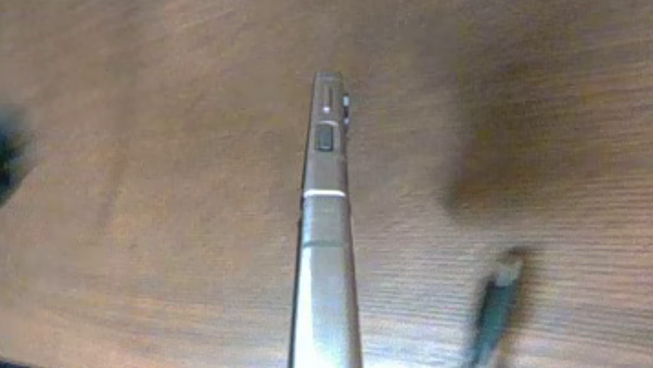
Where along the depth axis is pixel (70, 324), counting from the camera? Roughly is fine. Approximately 42 cm
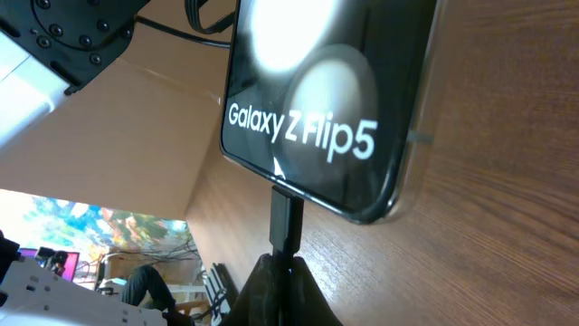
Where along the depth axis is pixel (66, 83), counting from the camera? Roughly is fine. Approximately 18 cm
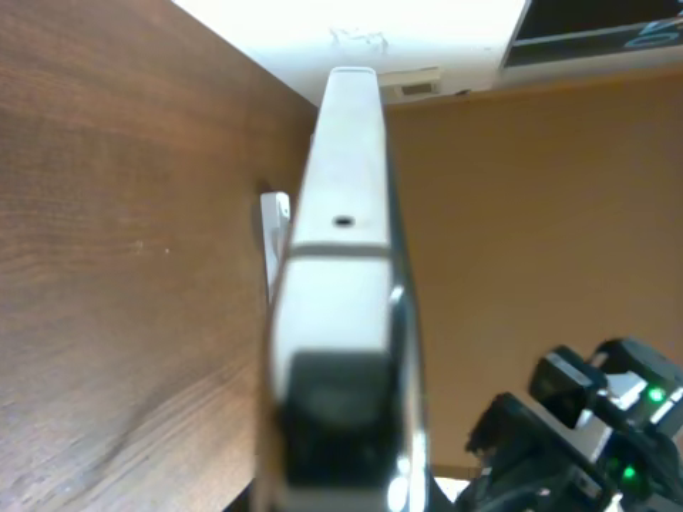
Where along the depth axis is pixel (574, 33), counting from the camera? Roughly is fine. Approximately 86 cm
